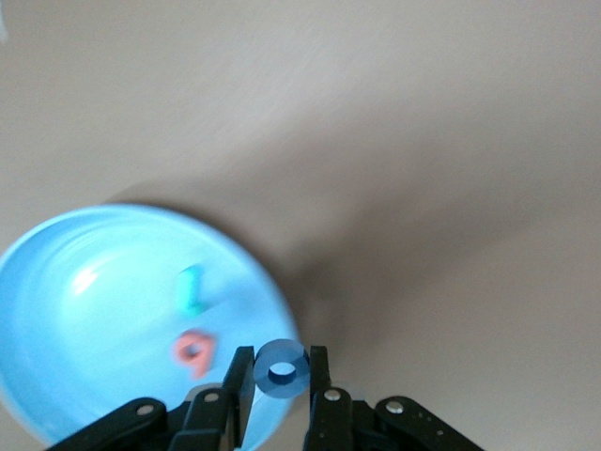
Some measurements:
nearer to lens (the plate near (84, 319) / the surface at (22, 249)) - The surface at (22, 249)
camera-to-surface at (157, 390) distance - 25.3 cm
nearer the camera, the surface at (583, 56) or the surface at (543, 258) - The surface at (583, 56)
the surface at (445, 234) depth estimate - 22.6 cm
depth of the surface at (39, 189) - 22.1 cm
